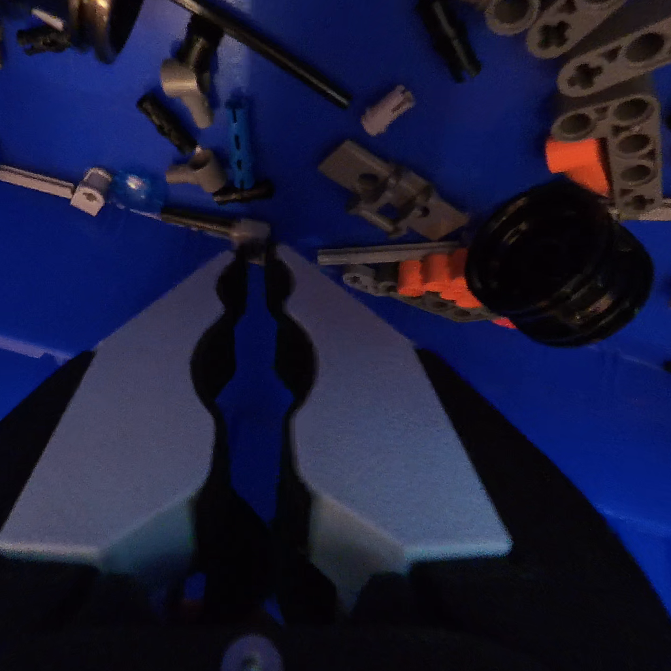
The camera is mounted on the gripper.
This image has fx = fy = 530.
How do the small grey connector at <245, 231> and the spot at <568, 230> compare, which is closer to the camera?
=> spot at <568, 230>
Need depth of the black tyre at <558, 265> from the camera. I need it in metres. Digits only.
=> 0.114
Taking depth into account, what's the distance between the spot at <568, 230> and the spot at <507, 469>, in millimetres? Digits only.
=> 60
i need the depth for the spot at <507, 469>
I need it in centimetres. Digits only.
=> 7.9
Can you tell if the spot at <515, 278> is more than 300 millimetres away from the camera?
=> no
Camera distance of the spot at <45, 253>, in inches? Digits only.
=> 5.4
